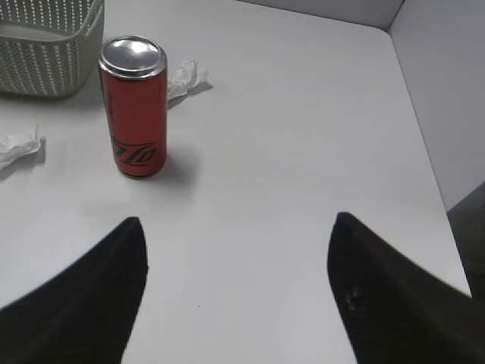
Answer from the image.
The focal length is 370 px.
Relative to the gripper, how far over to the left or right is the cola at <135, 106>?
Left: 8.4 centimetres.
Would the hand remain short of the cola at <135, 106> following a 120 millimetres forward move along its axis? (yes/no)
Yes.
